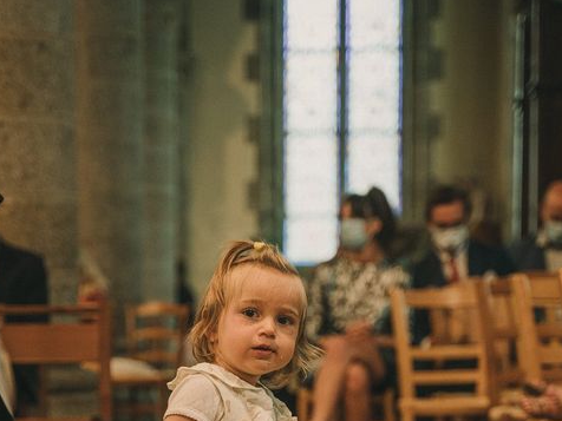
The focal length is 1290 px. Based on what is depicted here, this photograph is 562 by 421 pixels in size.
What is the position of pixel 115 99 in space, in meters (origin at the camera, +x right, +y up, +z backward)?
(-1.34, 0.90, -10.44)

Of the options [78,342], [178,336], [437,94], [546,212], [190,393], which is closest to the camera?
[190,393]

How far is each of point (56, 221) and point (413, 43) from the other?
38.7 ft

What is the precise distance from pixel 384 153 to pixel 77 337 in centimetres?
1277

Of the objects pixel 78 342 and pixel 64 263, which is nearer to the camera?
pixel 78 342

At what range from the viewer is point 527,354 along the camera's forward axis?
4.57 metres

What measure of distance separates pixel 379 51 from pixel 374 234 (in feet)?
37.4

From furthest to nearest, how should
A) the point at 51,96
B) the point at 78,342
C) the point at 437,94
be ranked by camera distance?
the point at 437,94 > the point at 51,96 > the point at 78,342

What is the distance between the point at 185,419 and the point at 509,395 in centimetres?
335

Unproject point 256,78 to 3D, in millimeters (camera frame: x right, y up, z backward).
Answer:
(-325, 1774, -17346)

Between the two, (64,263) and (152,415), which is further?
(152,415)

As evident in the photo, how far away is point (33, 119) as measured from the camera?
229 inches

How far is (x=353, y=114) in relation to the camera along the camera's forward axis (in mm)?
17594

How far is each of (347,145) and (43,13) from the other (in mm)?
11924

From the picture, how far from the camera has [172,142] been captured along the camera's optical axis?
1479 centimetres

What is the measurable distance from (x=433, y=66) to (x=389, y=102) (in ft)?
2.58

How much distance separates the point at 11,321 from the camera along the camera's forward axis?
617cm

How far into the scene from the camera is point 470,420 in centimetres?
591

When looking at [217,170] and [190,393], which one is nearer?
[190,393]

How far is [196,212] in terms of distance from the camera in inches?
683

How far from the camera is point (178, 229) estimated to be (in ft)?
56.0

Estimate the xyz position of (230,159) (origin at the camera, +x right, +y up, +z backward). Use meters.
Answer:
(-0.67, 0.68, -17.38)

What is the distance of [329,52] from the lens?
1765 cm
